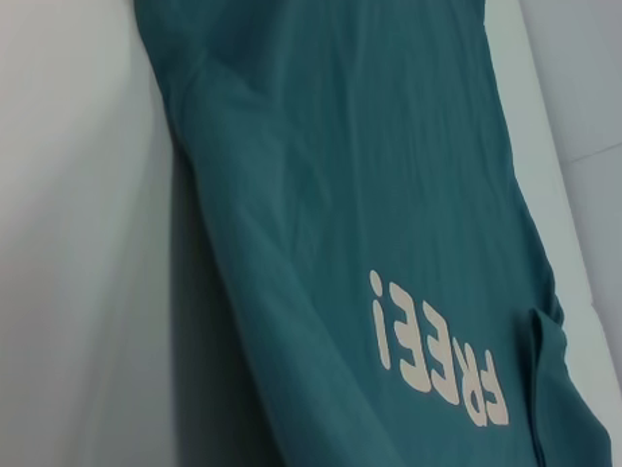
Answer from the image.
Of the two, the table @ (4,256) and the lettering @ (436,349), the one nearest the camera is the table.
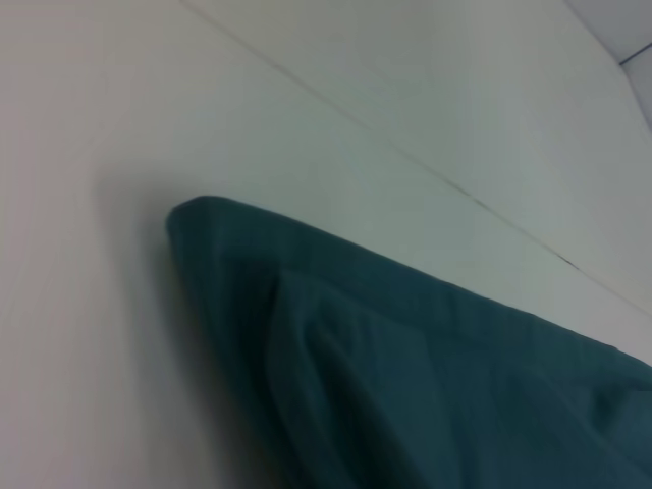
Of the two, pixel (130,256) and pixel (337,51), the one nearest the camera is pixel (130,256).
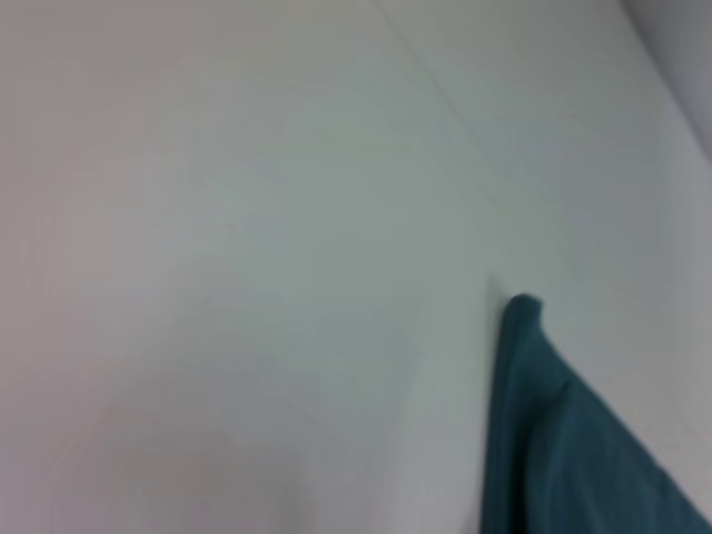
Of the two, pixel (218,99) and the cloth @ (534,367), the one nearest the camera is pixel (218,99).
